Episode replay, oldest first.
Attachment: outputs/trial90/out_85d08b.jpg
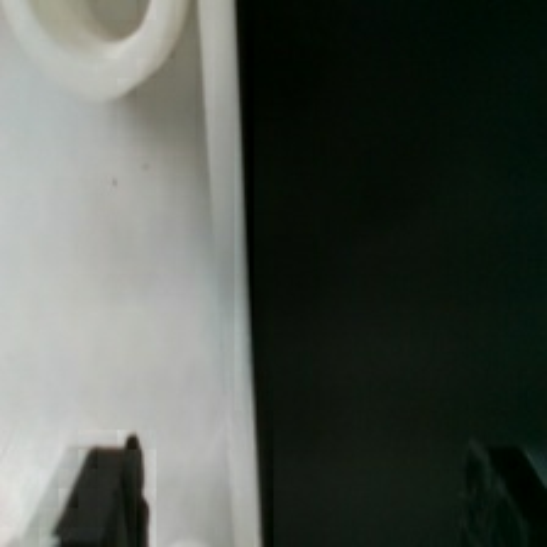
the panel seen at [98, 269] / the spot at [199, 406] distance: 4 centimetres
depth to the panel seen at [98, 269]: 10 centimetres
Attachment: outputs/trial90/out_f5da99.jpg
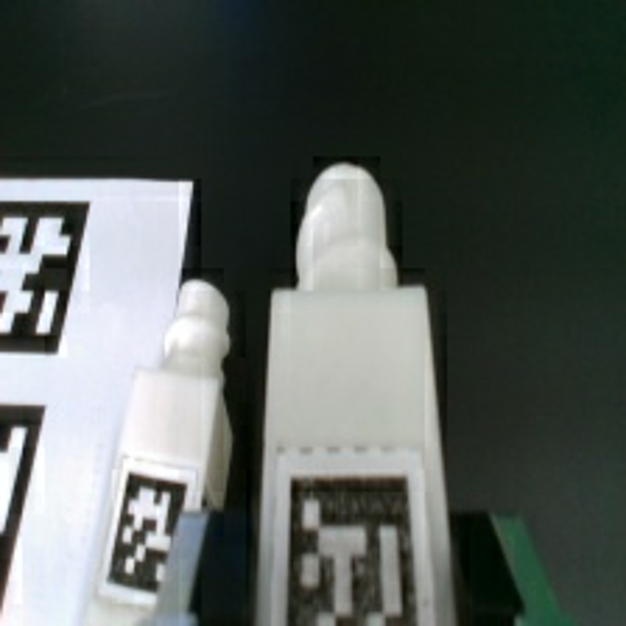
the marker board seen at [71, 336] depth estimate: 19 centimetres
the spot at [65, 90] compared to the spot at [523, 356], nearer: the spot at [523, 356]
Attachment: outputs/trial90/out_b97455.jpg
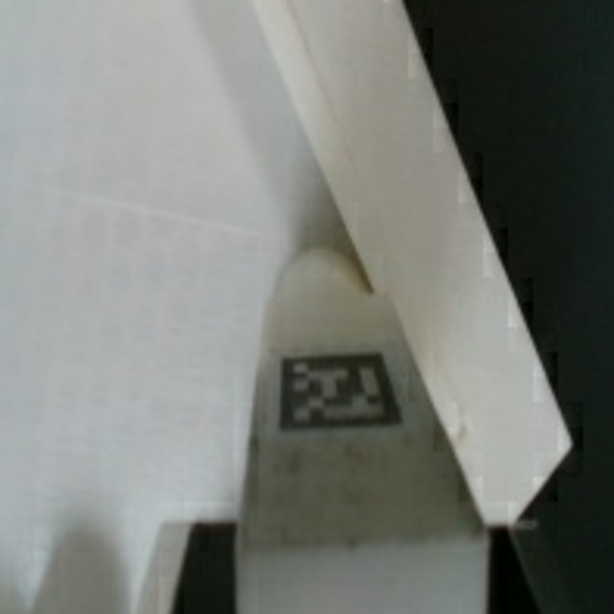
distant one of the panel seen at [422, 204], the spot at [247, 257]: the spot at [247, 257]
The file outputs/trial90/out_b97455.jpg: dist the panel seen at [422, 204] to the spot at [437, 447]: 5 centimetres
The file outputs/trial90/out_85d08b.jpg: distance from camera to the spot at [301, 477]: 13 centimetres
